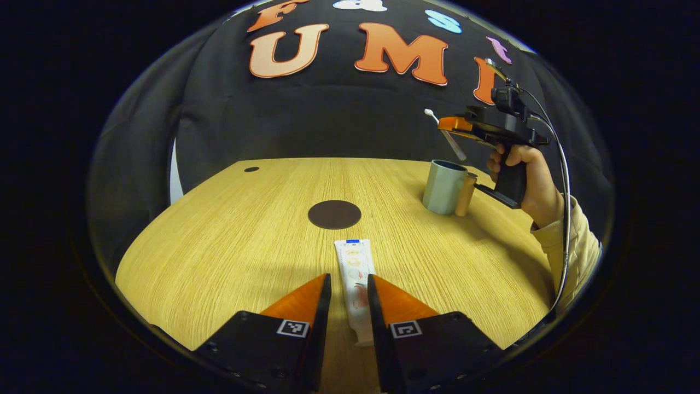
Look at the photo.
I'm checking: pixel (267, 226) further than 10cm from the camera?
Yes.
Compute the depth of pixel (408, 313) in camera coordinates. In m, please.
That's 0.077m.
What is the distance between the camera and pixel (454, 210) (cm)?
That's 32.4cm.
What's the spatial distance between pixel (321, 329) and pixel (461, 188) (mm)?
Estimated: 336mm.
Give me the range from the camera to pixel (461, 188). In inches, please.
I'd estimate 11.4in.
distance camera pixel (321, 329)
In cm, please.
Maybe 6.7cm.
